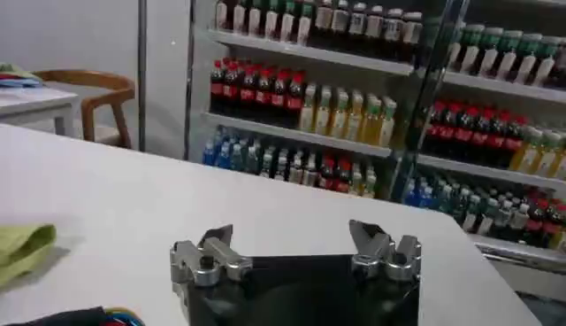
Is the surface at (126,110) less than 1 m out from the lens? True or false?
false

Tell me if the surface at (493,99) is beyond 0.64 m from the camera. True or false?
true

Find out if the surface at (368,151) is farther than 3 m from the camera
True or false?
false

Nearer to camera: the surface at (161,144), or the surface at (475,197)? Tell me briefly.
Should be the surface at (475,197).

